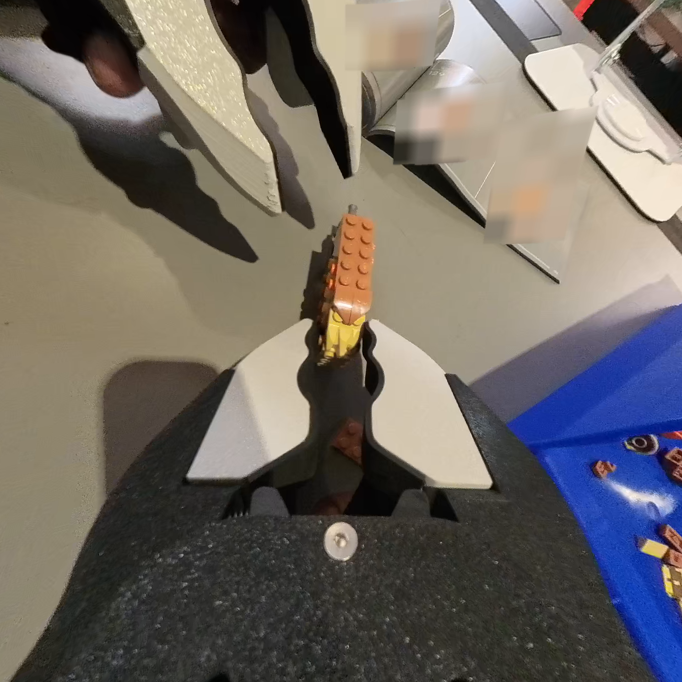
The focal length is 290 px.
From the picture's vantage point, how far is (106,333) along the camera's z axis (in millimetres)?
132

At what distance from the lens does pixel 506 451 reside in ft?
0.232

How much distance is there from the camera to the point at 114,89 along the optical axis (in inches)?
4.13

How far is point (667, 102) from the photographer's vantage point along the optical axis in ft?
3.648

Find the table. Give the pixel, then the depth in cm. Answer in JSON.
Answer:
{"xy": [110, 302], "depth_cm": 13.6}

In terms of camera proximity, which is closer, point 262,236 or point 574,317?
point 262,236

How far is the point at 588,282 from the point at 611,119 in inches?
8.76

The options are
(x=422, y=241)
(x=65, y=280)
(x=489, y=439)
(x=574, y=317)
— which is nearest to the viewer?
(x=489, y=439)

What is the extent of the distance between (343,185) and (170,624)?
0.215 m

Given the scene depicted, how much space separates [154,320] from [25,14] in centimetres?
20.3

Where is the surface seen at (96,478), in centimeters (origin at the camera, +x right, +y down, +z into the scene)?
(-10.0, 5.6, 11.7)

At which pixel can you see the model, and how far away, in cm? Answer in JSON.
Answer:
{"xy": [354, 266], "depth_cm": 13.0}

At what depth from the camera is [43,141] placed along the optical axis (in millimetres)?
148

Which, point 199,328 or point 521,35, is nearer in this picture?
point 199,328

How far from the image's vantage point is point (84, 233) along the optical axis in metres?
0.141

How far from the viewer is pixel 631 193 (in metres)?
0.290

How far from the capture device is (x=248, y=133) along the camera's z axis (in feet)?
0.315

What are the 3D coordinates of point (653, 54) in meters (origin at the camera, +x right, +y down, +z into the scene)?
(1.166, -1.071, 1.068)

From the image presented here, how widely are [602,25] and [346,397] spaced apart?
73.47 inches
